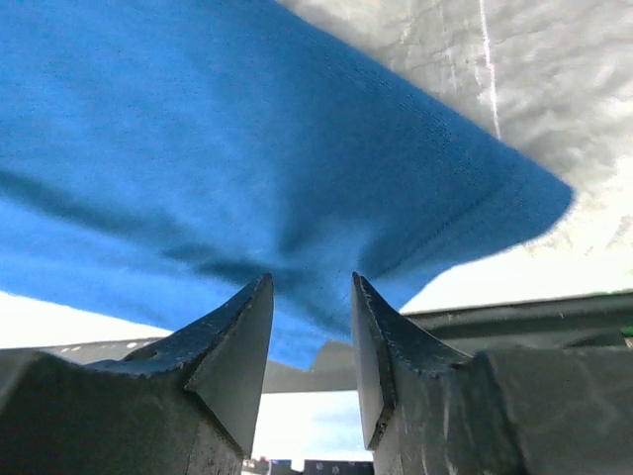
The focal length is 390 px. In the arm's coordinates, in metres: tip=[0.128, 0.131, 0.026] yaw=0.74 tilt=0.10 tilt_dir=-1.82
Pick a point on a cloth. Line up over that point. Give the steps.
Cloth: pixel (247, 129)
Where the gripper would land: (312, 265)
Gap right in the picture ≈ -0.017 m
Gap up in the picture ≈ 0.062 m
Picture right, in the arm's axes = (cos(yaw), sin(yaw)) = (cos(0.74), sin(0.74)) = (0.738, 0.674)
Picture up, in the arm's axes = (-sin(yaw), cos(yaw)) = (-0.674, 0.738)
Move = gap right × picture right + gap up × picture up = -0.017 × (0.738, 0.674) + 0.062 × (-0.674, 0.738) = (-0.054, 0.034) m
New position = tip + move = (0.128, 0.131) + (-0.054, 0.034) = (0.074, 0.165) m
Distance to move = √((-0.054)² + 0.034²) = 0.064 m
Already lined up (within 0.02 m)? 0.064 ≥ 0.02, so no
